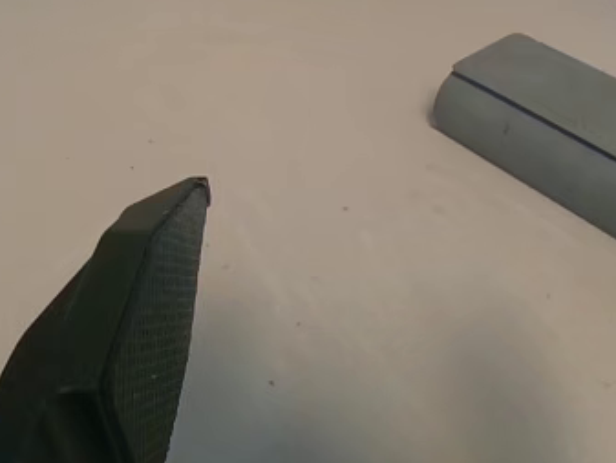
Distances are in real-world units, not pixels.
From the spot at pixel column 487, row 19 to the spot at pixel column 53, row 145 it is 22 cm.
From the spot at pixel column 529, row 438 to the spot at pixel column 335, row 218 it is 10 cm.
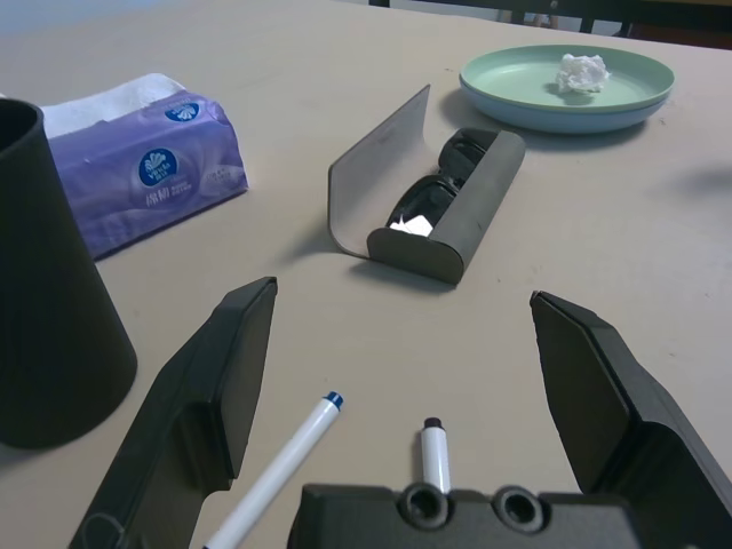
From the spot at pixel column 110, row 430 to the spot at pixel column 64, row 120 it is 21 cm.
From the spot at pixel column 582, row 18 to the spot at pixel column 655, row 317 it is 104 cm.
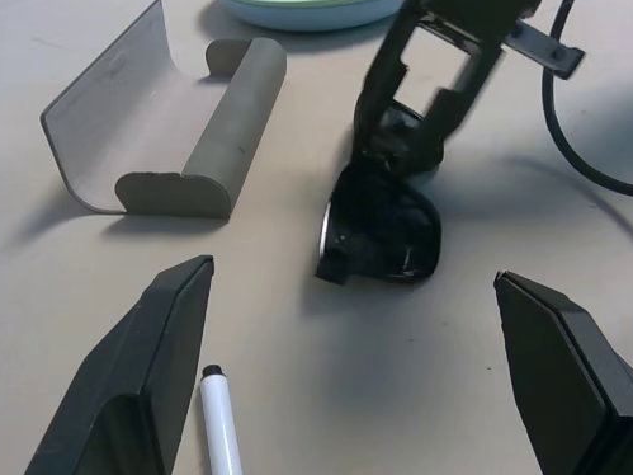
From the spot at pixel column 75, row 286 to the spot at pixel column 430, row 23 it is 20 cm.
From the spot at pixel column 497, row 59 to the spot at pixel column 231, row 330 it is 17 cm.
